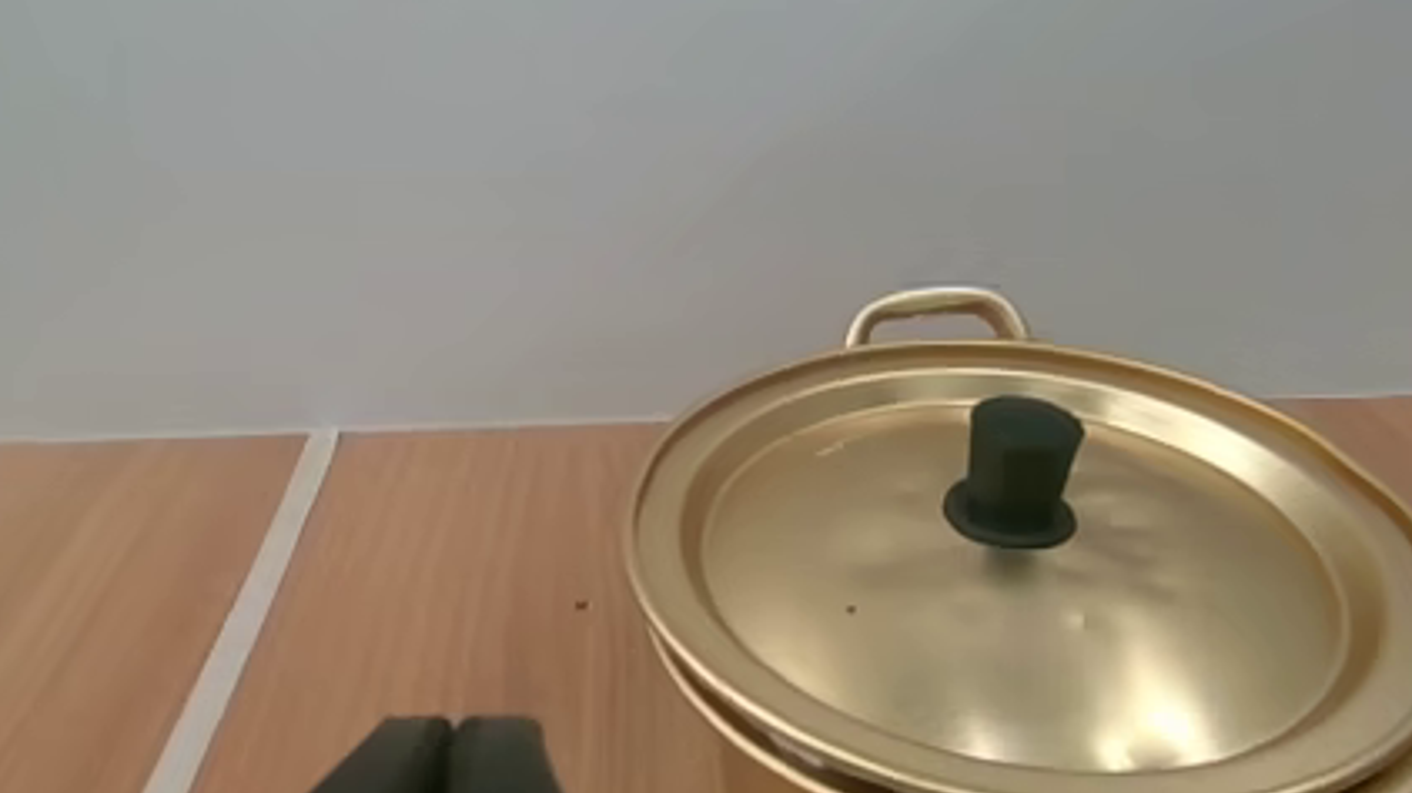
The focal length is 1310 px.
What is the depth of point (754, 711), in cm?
23.4
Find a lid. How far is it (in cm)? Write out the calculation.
Position in the image: (1008, 577)
Opposite edges: (669, 431), (1411, 739)
Apparent size = sqrt((1411 - 669)^2 + (739 - 431)^2) = 803 px
Real size ≈ 16.8 cm
Distance from the camera = focal length * real size / apparent size = 1310 * 16.8 / 803 = 27.4 cm
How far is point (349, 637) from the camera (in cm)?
39.1
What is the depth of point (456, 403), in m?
0.502
